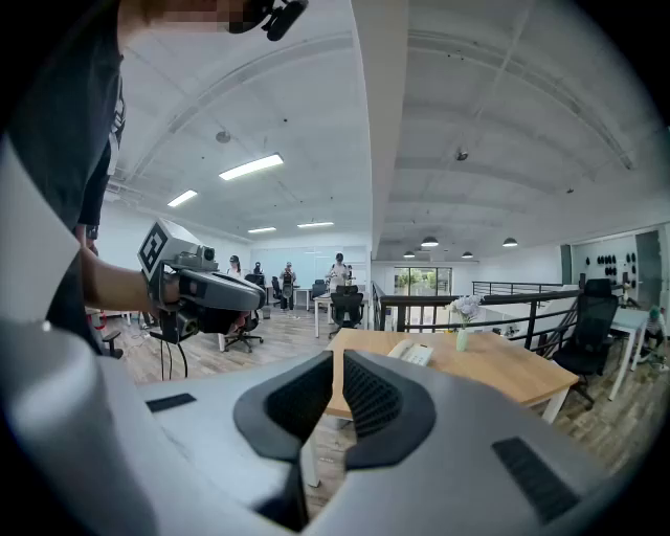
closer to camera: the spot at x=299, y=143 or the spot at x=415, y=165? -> That's the spot at x=299, y=143.
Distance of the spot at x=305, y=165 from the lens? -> The camera is 10.3 ft from the spot at x=305, y=165.
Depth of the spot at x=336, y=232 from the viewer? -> Around 18.4 ft.
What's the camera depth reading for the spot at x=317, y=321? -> 9.6 ft from the camera.
